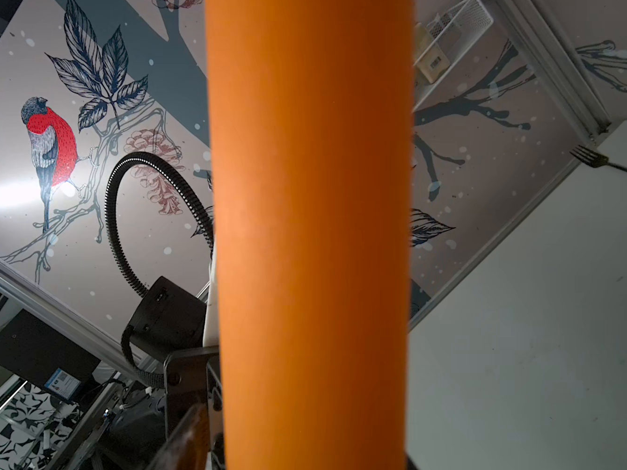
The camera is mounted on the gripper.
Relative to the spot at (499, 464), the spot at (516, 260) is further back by 18.7 cm.
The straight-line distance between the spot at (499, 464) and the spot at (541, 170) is 56.7 cm.
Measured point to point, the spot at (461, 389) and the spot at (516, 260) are 24.4 cm apart.
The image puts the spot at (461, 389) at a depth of 53.6 cm.
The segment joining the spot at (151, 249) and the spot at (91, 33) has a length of 39.5 cm.
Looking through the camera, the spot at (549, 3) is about 61.1 cm away.
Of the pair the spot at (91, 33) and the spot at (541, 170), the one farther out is the spot at (541, 170).
